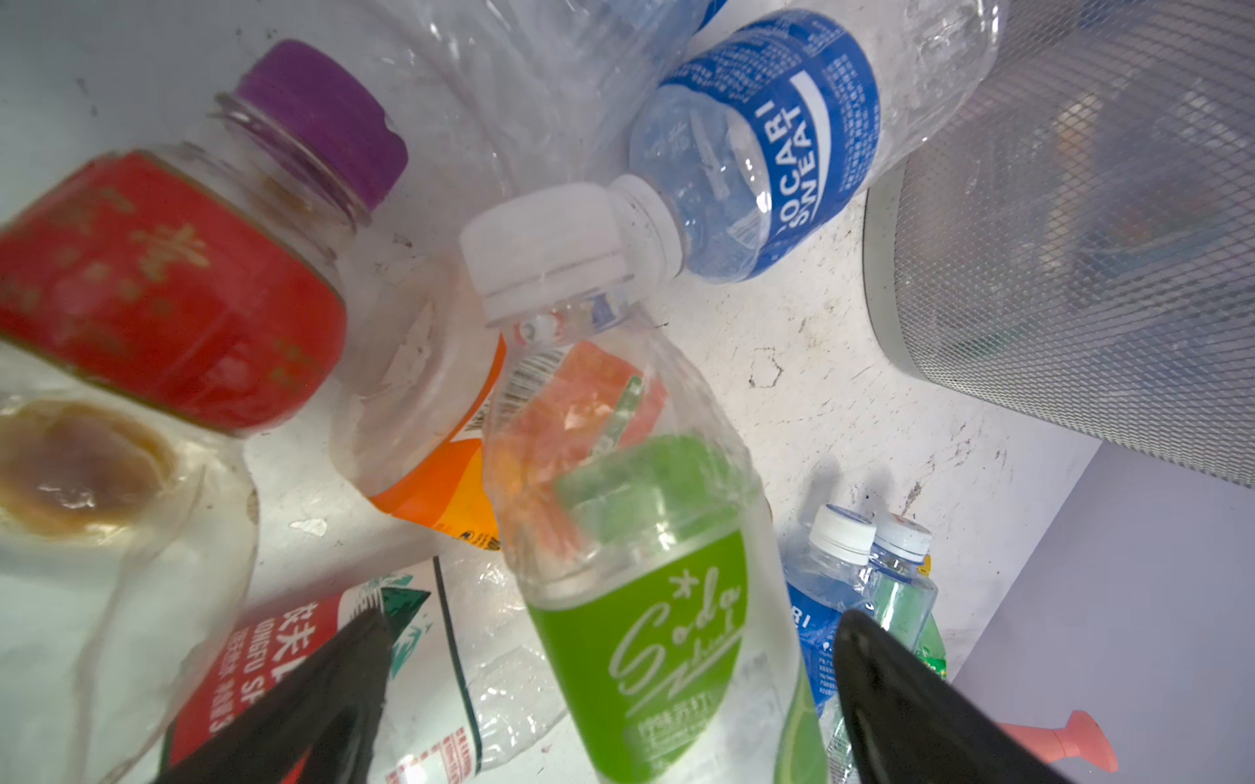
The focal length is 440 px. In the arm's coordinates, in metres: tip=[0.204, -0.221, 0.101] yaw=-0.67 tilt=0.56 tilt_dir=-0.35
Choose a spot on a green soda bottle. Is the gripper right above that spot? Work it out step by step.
Green soda bottle: pixel (555, 251)
Spot straight below the gripper: (612, 640)
Error right in the image ≈ -0.004 m
Error up in the image ≈ 0.075 m
Image right, in the arm's axes = (cos(yaw), sin(yaw)) = (cos(-0.67), sin(-0.67)) = (0.784, -0.621)
Image up, in the arm's axes = (-sin(yaw), cos(yaw)) = (0.621, 0.784)
Move = error right * image right + error up * image up = -0.004 * (0.784, -0.621) + 0.075 * (0.621, 0.784) = (0.043, 0.061) m
Target = tip + move = (0.204, -0.221) + (0.043, 0.061) = (0.247, -0.160) m
Length of the move = sqrt(0.043^2 + 0.061^2) = 0.075 m
Lined up (within 0.02 m)? 0.075 >= 0.02, so no
